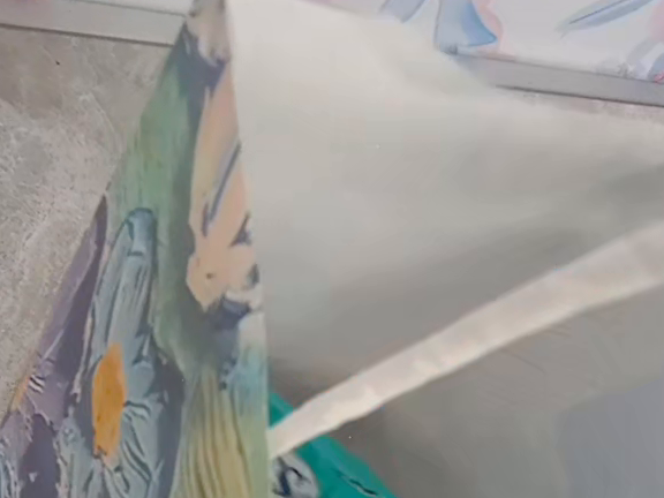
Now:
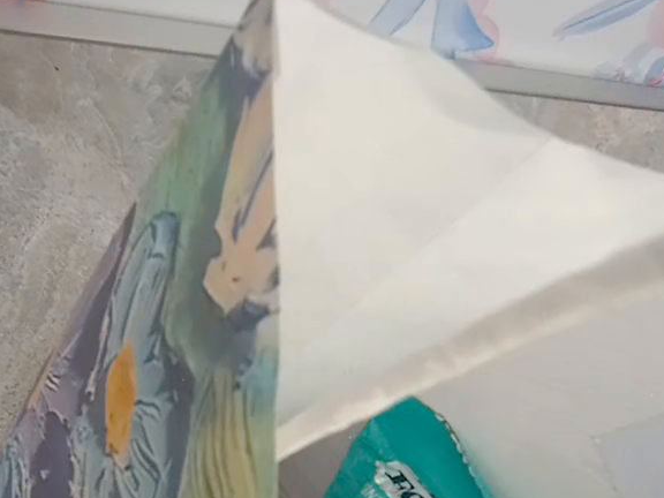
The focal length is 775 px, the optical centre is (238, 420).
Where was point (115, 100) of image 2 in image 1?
[117, 95]
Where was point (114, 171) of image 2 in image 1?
[116, 166]
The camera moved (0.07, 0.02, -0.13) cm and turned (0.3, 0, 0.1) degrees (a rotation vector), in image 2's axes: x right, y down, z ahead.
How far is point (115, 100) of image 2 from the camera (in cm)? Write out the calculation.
In image 1: (117, 95)
Lens distortion: small, but non-square pixels can throw off triangulation
Estimated depth ≈ 43.0 cm
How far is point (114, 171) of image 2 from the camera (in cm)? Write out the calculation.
In image 1: (116, 166)
Lens distortion: small, but non-square pixels can throw off triangulation
Estimated depth ≈ 41.6 cm
